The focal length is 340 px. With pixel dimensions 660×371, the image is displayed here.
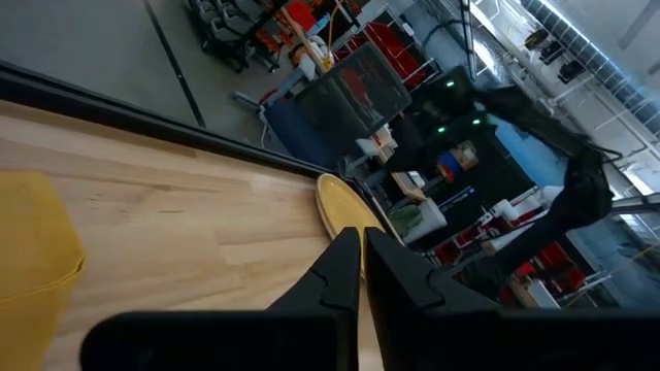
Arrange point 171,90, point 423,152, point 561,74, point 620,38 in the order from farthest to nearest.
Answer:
point 561,74 > point 620,38 > point 171,90 > point 423,152

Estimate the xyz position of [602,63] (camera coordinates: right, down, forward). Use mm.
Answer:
(2523, -1172, 3084)

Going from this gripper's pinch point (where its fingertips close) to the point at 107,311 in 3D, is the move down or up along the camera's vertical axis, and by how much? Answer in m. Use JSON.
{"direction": "down", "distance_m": 0.058}

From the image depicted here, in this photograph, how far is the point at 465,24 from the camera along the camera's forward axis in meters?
3.823

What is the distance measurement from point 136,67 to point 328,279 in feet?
6.660

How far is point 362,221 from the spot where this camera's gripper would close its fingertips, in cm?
60.4

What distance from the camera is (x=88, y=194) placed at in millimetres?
245

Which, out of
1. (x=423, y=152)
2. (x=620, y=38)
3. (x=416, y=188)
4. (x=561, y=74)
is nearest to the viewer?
(x=423, y=152)

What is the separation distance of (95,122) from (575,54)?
410.6 centimetres

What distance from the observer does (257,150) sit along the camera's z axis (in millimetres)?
501

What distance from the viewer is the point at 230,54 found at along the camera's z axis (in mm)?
2631

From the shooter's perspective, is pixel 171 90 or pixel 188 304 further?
pixel 171 90

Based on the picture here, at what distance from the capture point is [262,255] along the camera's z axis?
374mm

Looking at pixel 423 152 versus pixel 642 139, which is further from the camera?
pixel 642 139

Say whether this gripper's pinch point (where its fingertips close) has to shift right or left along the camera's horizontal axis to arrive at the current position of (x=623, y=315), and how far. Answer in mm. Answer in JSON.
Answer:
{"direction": "right", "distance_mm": 21}

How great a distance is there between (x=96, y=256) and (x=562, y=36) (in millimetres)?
4088

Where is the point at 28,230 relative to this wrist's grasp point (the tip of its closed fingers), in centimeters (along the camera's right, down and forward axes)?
(-18.0, 0.4, 7.5)

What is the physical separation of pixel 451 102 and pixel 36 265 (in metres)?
0.611

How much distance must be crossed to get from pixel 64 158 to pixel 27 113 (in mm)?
41

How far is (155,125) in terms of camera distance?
337 mm

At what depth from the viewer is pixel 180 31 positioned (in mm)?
2319

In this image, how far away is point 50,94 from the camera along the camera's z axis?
253 millimetres

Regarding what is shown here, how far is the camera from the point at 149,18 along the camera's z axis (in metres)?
2.108

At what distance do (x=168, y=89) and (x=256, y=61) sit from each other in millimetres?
1513

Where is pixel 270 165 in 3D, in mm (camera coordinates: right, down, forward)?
(-99, -37, 535)

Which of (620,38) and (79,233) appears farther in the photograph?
(620,38)

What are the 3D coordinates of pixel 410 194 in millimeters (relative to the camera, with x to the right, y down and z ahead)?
(478, 34, 2041)
